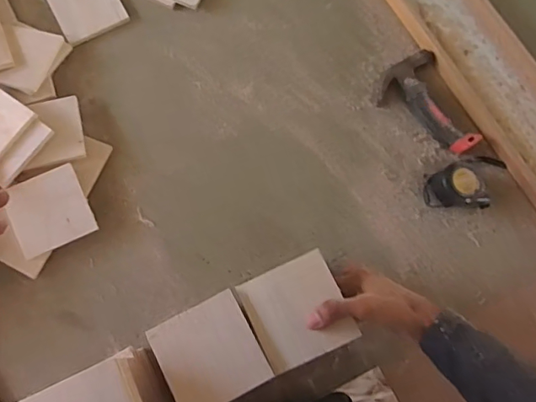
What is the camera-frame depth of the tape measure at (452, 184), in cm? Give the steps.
Edge pixels: (422, 194), (488, 194)
True size across the view: about 9.1 cm
Size in the image = 488 - 422 = 66 px
Focal length: about 490 px
Distance = focal length * true size / size in the image = 490 * 9.1 / 66 = 67.6 cm
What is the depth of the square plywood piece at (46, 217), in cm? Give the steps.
Edge pixels: (12, 229), (86, 197)
True size across the view: about 10.9 cm
Size in the image = sqrt((86 - 12)^2 + (229 - 197)^2) = 81 px
Distance = focal length * true size / size in the image = 490 * 10.9 / 81 = 65.9 cm
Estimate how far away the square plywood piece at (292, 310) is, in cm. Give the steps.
Edge pixels: (275, 267), (318, 357)
True size across the view: about 10.6 cm
Size in the image = sqrt((318 - 275)^2 + (357 - 267)^2) = 100 px
Distance = focal length * true size / size in the image = 490 * 10.6 / 100 = 51.9 cm
